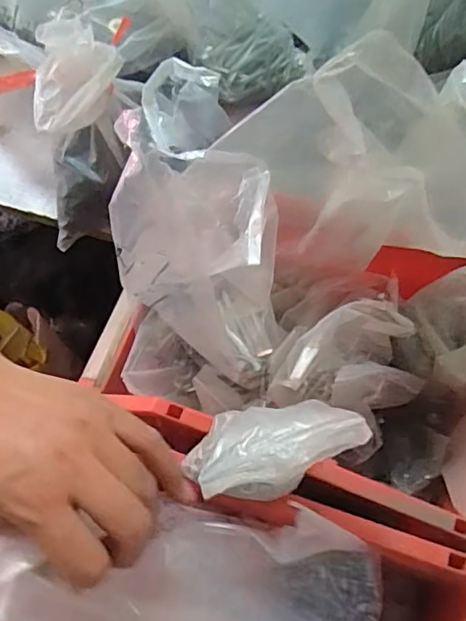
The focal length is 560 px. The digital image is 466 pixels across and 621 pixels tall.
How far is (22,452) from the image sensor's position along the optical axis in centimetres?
26.9

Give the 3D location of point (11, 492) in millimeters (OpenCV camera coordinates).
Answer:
(-106, 87, 260)

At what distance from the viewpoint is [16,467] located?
0.265 meters

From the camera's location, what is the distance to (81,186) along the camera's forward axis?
60.0 cm

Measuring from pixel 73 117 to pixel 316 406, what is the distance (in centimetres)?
35.3

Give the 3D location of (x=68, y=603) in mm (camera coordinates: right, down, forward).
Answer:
(-85, 151, 280)

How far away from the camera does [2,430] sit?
276 mm

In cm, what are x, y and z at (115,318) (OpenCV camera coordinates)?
(-10.6, 0.8, 49.7)

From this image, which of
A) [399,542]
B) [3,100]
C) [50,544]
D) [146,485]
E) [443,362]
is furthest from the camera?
[3,100]

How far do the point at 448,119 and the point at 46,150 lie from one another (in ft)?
1.500

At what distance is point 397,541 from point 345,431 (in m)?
0.102

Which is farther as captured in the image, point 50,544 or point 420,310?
point 420,310

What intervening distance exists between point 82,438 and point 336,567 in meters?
0.198

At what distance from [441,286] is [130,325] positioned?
0.850 feet

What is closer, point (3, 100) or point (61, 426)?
point (61, 426)

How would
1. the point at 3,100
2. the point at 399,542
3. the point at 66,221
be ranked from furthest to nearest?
1. the point at 3,100
2. the point at 66,221
3. the point at 399,542

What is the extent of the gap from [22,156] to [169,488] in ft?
1.755

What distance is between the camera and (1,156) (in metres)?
0.700

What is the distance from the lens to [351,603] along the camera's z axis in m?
0.356

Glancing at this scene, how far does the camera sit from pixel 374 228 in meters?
0.412

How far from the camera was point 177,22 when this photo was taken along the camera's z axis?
0.653 m

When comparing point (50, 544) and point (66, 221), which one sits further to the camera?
point (66, 221)

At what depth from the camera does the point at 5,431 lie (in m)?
0.275
